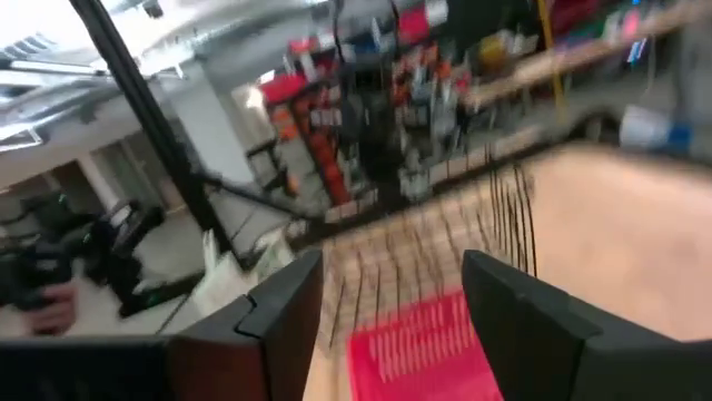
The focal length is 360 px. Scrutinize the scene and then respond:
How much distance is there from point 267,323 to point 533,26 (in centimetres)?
467.8

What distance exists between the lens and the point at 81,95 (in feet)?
13.056

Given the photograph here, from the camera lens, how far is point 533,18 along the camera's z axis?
3842 mm

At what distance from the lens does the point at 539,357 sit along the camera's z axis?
2.69 inches

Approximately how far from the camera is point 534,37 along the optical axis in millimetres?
3884

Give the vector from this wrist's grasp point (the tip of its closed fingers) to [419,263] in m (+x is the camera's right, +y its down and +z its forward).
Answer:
(0.080, 0.067, 0.396)

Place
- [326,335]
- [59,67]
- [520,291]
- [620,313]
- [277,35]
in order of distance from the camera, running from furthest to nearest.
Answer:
[277,35], [59,67], [326,335], [620,313], [520,291]

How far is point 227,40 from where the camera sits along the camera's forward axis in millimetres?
4054

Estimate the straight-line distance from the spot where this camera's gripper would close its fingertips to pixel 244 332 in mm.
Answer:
58

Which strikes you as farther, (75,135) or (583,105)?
(75,135)

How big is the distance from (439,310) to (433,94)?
2036 mm

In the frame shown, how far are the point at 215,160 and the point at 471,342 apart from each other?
15.750 feet

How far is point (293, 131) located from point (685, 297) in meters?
2.474

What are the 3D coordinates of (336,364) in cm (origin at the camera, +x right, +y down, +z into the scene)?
(-2.0, 17.3, 38.2)

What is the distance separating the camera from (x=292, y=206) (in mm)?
720

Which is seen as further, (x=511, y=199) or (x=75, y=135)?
(x=75, y=135)

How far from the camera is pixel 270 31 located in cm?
409.0

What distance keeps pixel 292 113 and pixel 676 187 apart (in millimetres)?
2314

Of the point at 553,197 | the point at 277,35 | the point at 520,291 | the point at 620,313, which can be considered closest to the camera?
the point at 520,291

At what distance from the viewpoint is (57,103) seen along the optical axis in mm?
3832

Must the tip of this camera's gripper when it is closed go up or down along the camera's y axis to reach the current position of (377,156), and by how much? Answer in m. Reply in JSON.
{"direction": "up", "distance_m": 0.106}

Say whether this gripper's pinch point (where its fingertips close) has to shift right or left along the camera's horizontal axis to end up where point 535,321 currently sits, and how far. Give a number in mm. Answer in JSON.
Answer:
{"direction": "right", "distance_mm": 24}

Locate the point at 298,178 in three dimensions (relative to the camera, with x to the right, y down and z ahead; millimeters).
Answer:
(-438, -180, 2779)

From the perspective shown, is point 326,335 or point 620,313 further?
point 326,335

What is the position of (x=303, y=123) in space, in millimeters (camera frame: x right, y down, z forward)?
(-357, -538, 2453)

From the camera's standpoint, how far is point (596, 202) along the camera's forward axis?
46.9 cm

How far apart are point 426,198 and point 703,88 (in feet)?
9.129
